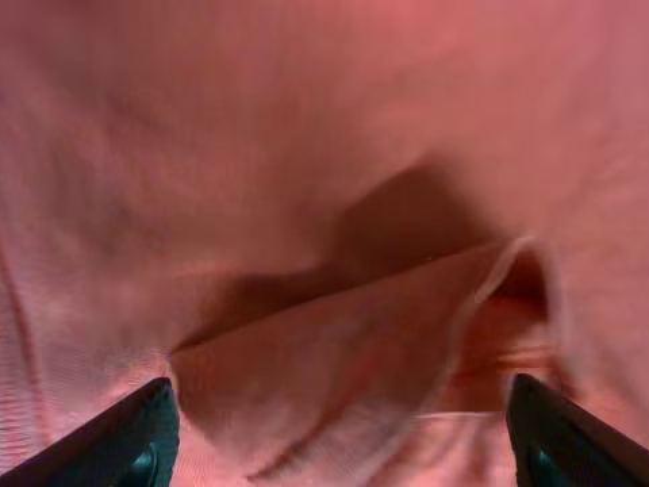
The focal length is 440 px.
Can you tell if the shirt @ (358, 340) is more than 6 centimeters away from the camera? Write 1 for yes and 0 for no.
1
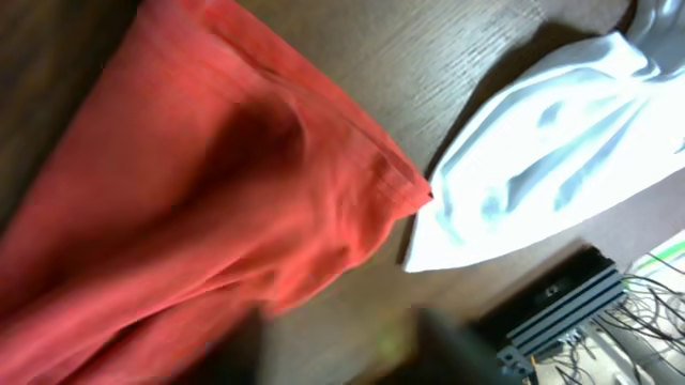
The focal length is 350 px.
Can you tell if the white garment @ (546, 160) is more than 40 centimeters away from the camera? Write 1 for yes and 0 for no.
0
